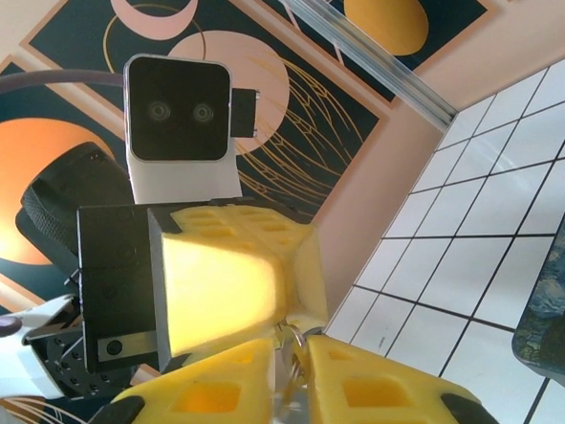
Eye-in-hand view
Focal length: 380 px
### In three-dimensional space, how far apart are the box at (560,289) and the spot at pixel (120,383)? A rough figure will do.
28 centimetres

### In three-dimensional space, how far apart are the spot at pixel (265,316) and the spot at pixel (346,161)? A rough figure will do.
71 centimetres

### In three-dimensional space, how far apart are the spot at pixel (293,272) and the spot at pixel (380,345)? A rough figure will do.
44 centimetres

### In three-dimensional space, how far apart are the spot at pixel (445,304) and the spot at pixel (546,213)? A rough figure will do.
14 centimetres

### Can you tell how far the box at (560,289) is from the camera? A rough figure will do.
22 centimetres

